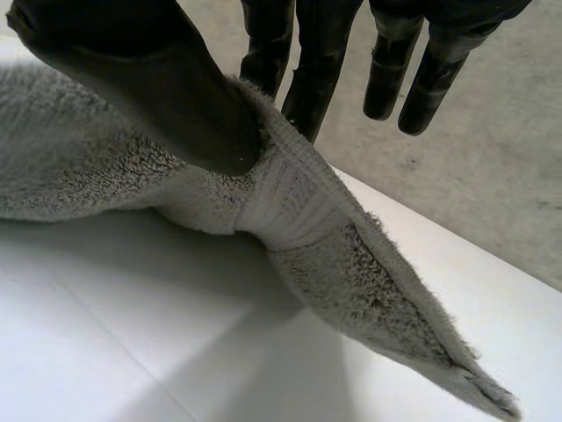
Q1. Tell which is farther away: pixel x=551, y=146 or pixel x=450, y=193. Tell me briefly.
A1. Pixel x=450, y=193, by depth.

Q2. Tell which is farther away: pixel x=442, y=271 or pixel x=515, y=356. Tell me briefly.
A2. Pixel x=442, y=271, by depth.

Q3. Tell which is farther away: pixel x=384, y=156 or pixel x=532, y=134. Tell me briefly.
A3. Pixel x=384, y=156, by depth.

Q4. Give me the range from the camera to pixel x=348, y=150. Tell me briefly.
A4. 0.671 meters, roughly.

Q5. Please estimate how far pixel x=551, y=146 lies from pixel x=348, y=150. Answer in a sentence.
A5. I get 0.316 meters.

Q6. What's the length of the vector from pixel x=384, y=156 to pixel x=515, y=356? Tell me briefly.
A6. Somewhere around 0.368 meters.

